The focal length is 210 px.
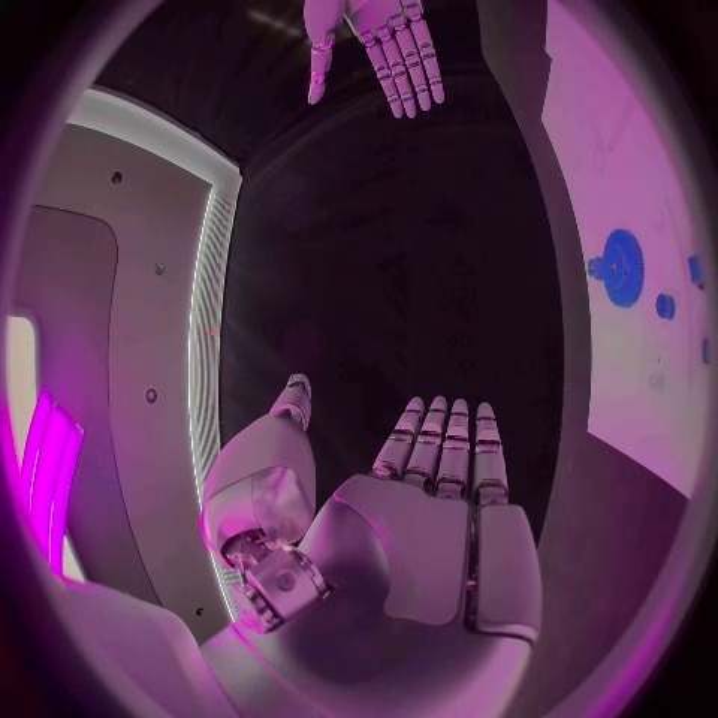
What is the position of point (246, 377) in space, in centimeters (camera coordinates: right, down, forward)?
(-68.5, 8.1, 109.2)

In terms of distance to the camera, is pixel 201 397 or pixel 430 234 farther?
pixel 201 397

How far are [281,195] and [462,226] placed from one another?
1.001m

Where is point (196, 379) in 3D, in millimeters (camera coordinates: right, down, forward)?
(-1186, 107, 1179)

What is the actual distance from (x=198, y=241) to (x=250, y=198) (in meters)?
0.475

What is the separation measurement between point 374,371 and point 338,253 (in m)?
0.414

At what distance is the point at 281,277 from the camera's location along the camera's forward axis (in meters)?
0.953

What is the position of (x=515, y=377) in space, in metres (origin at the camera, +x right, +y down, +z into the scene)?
(0.443, 0.040, 0.488)

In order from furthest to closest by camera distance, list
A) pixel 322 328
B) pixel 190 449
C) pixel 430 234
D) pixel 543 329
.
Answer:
pixel 190 449, pixel 322 328, pixel 430 234, pixel 543 329

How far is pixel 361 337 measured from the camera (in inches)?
28.82

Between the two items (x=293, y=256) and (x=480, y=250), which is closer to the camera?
(x=480, y=250)

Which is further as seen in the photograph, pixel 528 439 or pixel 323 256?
pixel 323 256

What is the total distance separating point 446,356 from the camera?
0.592 m

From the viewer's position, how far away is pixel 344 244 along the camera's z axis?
0.775 metres

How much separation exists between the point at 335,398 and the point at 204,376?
113.2 cm

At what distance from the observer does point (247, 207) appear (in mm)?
1194

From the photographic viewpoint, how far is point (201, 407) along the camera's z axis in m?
1.202

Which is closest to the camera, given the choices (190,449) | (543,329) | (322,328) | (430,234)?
(543,329)

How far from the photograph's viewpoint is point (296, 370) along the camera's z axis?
884 mm

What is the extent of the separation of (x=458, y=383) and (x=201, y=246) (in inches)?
69.24

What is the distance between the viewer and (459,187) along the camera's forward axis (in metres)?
0.563

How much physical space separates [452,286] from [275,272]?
0.854m

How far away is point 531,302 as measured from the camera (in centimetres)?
46.4
